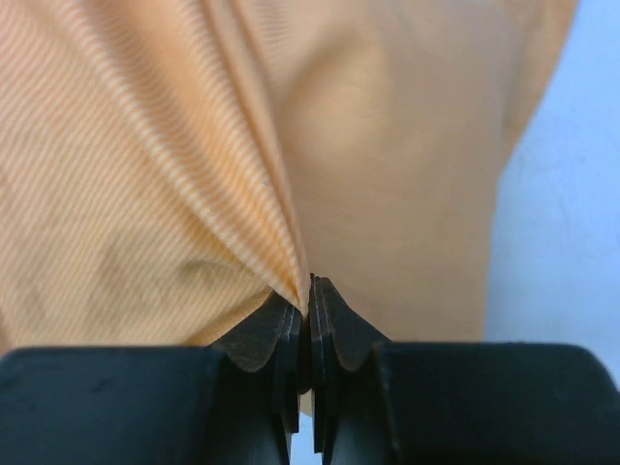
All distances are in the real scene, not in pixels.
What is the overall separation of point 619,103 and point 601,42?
59 mm

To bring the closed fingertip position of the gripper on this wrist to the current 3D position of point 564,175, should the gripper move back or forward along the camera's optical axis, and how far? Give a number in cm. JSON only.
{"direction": "forward", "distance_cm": 19.6}

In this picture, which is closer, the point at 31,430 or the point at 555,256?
the point at 31,430

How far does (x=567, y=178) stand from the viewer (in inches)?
13.59

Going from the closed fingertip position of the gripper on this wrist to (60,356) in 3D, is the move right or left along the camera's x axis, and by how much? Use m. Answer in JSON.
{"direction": "left", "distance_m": 0.018}

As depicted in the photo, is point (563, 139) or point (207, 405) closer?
point (207, 405)

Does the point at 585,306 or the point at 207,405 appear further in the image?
the point at 585,306

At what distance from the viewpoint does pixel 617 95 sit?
1.124ft

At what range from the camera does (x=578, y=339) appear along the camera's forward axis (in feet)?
1.11

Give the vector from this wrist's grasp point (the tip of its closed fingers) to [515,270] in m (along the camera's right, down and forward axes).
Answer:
(0.194, 0.018, 0.199)

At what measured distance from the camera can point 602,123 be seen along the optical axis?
1.126 feet

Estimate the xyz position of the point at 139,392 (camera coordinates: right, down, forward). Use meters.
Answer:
(-0.014, 0.013, 0.031)

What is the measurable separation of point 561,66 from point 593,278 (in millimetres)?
197

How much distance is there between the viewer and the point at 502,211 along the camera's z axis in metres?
0.35

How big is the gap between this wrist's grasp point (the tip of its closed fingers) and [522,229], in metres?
0.28

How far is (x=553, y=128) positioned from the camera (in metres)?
0.35

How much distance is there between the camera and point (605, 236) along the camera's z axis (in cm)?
33.9

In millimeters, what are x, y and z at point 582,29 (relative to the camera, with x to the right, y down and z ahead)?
(253, -186, 348)

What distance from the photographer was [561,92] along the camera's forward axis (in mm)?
349

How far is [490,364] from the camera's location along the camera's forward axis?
0.105ft

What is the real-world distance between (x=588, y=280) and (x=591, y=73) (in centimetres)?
19.0

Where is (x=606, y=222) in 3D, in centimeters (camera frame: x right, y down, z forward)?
(26.9, -0.8, 33.9)
